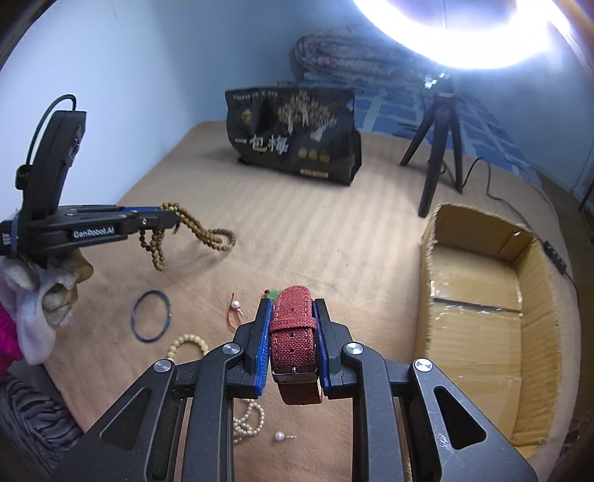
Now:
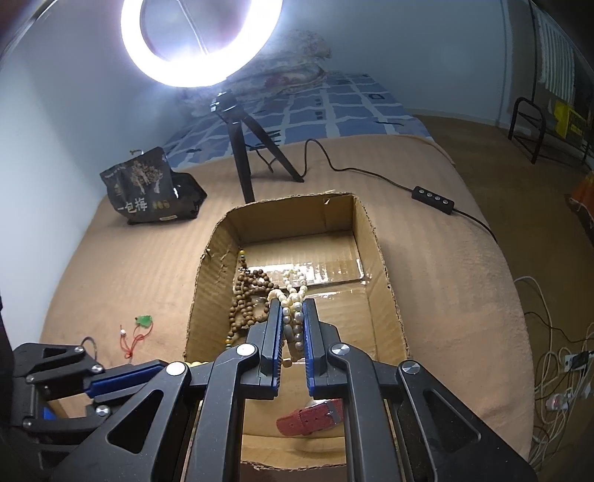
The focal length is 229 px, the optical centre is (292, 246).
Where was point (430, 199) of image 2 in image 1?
[553, 256]
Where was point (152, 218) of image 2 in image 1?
[286, 166]
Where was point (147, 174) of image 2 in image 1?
[311, 114]
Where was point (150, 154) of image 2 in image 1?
[328, 93]
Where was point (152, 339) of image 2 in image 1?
hidden
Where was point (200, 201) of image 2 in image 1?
[355, 169]
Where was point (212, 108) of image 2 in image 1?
[427, 84]
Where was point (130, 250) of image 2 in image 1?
[247, 194]
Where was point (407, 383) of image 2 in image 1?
on the gripper
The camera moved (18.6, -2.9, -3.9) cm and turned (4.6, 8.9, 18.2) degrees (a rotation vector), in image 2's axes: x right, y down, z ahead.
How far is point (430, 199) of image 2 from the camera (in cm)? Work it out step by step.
Same point in image 1: (553, 256)
Lens distortion: too large to triangulate
Estimated depth: about 29.0 cm
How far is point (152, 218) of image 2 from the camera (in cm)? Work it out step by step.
Same point in image 1: (286, 166)
Lens distortion: too large to triangulate
Estimated depth: about 40.1 cm
